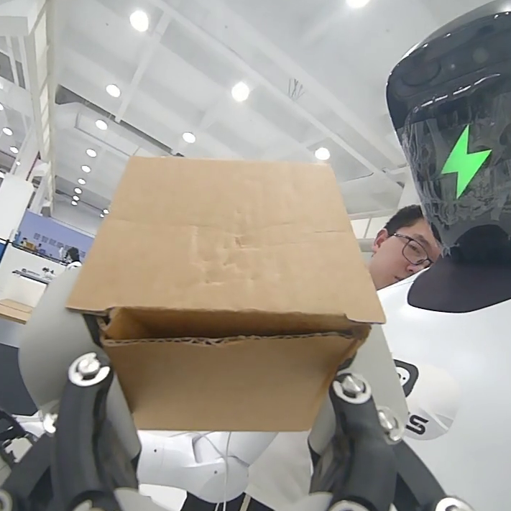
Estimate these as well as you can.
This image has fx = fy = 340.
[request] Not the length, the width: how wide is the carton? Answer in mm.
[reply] 86 millimeters
